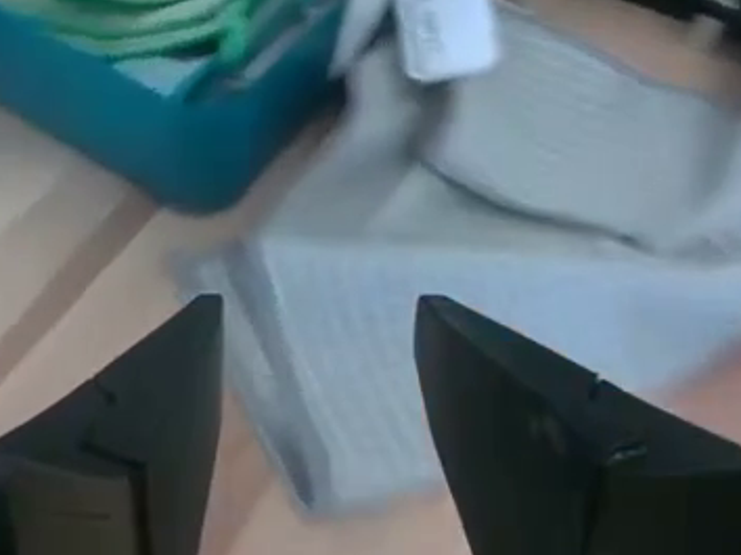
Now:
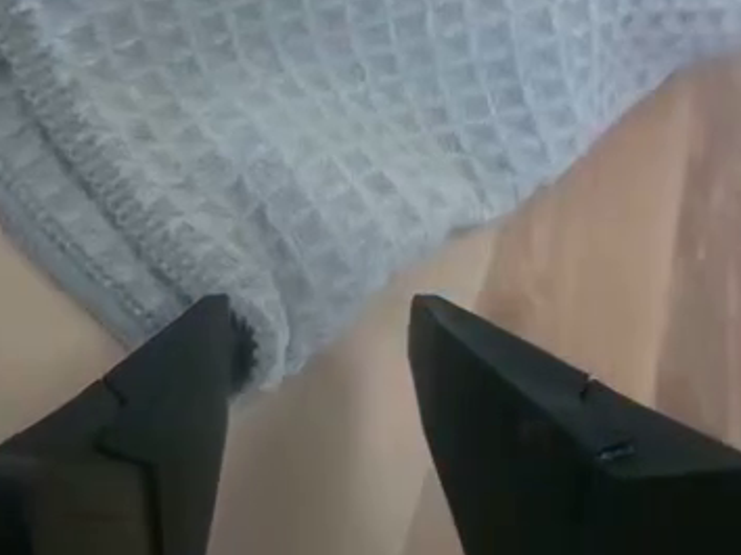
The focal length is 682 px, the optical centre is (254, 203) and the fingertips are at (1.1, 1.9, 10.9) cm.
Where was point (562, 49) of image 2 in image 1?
[617, 334]
